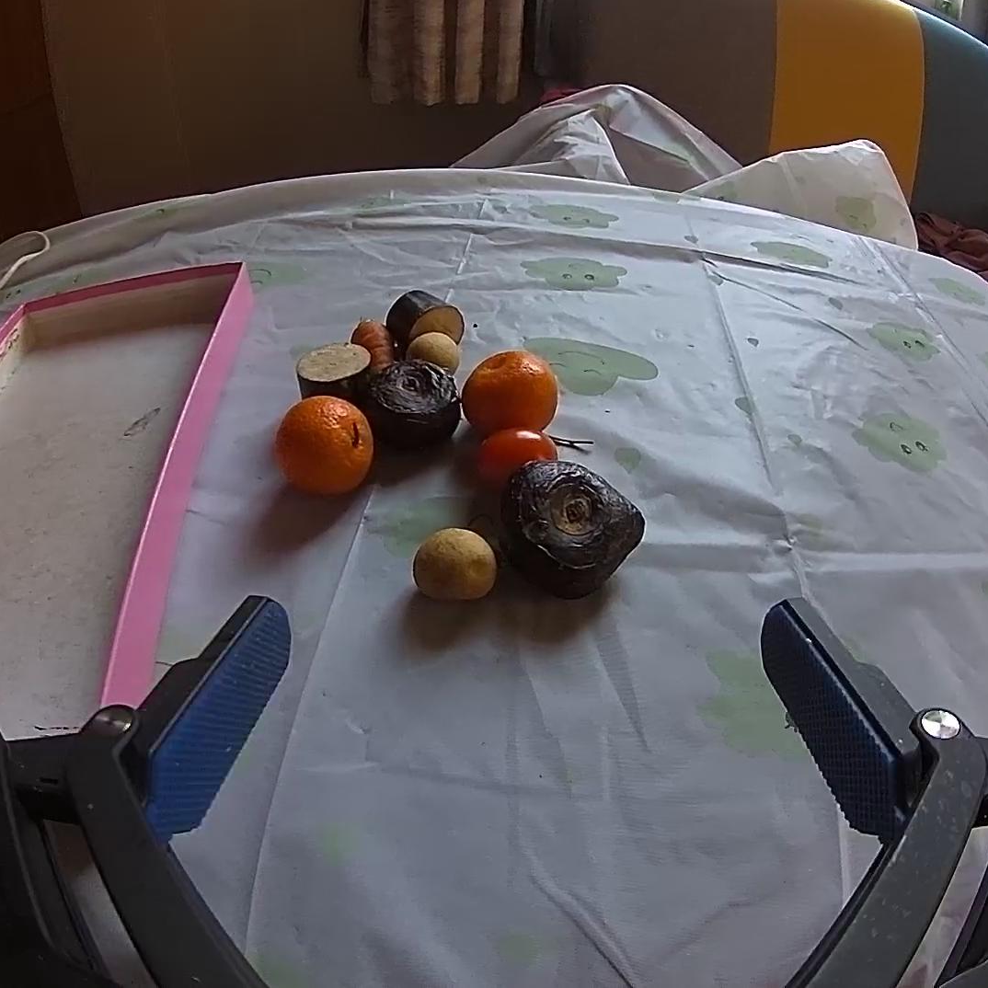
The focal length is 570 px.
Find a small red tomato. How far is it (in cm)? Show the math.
Pixel: (506, 450)
Opposite edges: (477, 469), (545, 435)
Size in pixels = √((545 - 477)² + (469 - 435)²) = 76 px
Real size ≈ 2.8 cm
Distance = focal length · real size / size in pixels = 570 · 2.8 / 76 = 21.0 cm
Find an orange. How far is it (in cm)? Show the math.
Pixel: (322, 442)
Opposite edges: (323, 396), (323, 494)
Size in pixels = 494 - 396 = 98 px
Real size ≈ 3.7 cm
Distance = focal length · real size / size in pixels = 570 · 3.7 / 98 = 21.5 cm
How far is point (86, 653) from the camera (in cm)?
14.9
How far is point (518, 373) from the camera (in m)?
0.23
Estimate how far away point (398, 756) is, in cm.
14.4
